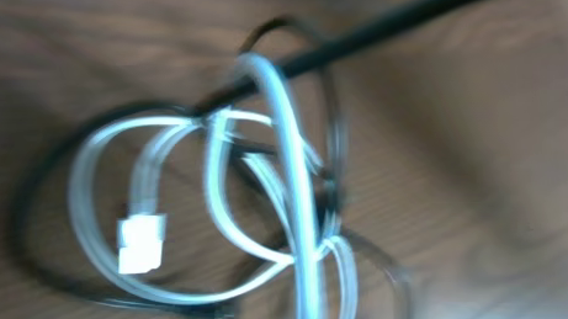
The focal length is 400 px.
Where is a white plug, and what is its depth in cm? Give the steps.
Position in the image: (141, 228)
Edge pixels: (142, 214), (142, 272)
Span in pixels = 272 − 214 = 58 px
True span ≈ 2.8 cm
Depth = focal length × true span ÷ span in pixels = 400 × 2.8 ÷ 58 = 19.3 cm
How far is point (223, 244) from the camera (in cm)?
21.8
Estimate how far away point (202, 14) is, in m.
0.24
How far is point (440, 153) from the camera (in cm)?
35.5
